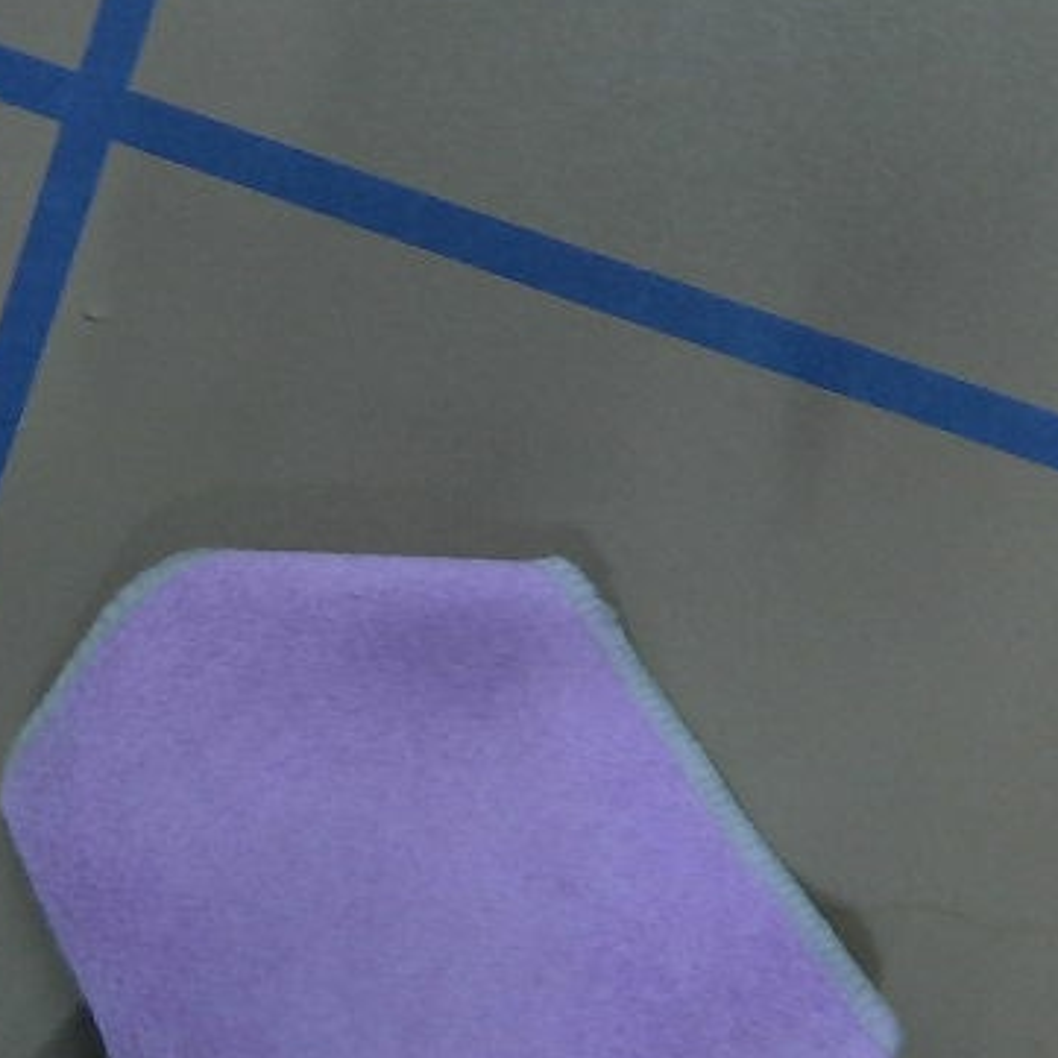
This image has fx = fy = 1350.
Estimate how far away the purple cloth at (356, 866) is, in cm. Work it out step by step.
Real span ≈ 14.2 cm
Endpoints: (27, 866), (778, 866)
Span in the image = 778 − 27 = 751 px
Depth = focal length × real span / span in the image = 1350 × 14.2 / 751 = 25.5 cm
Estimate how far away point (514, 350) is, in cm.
25.8
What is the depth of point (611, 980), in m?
0.261
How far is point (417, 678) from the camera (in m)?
0.252
